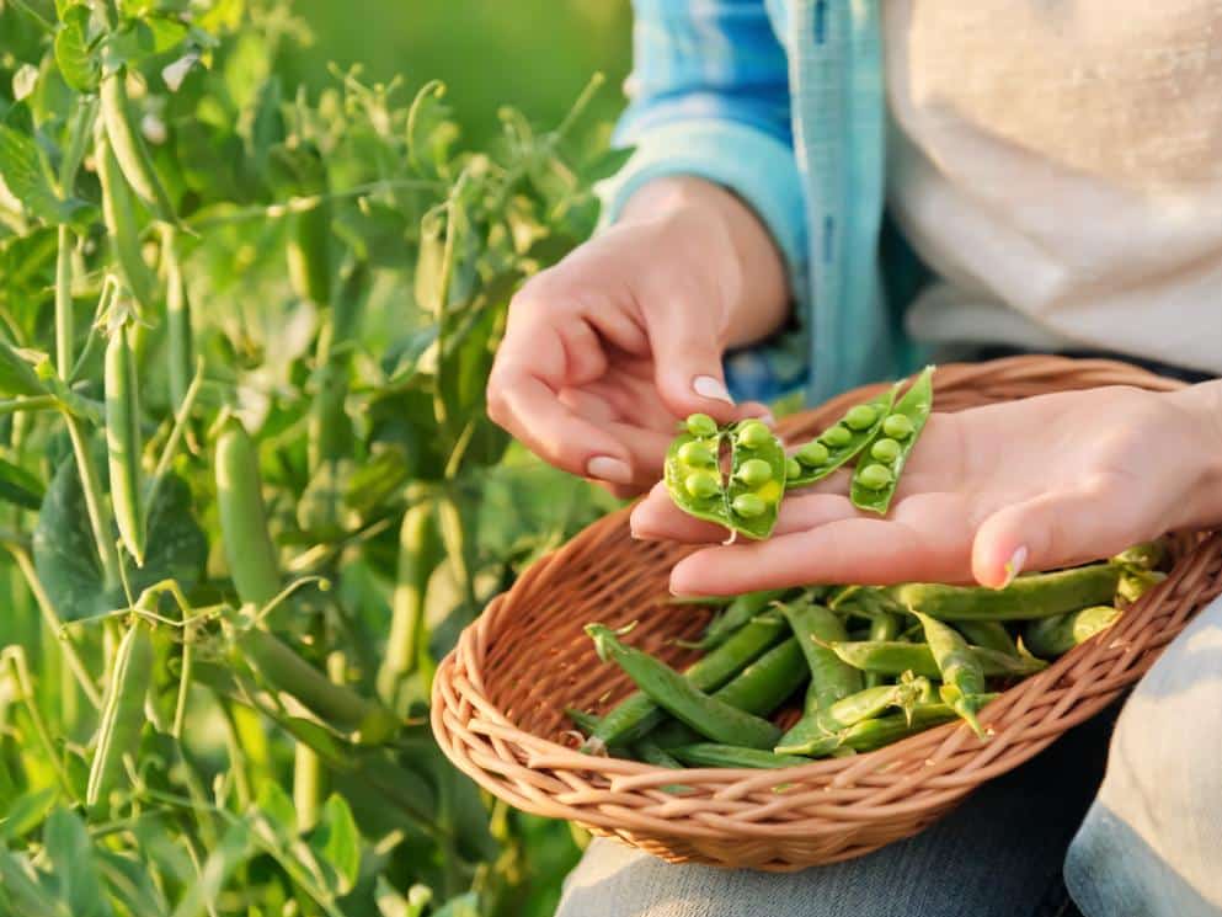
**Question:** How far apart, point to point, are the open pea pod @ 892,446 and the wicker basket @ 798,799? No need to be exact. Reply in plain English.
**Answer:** It's about 13 cm.

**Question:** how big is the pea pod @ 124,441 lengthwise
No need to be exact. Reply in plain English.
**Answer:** 8 cm.

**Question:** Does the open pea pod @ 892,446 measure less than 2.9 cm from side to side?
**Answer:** yes

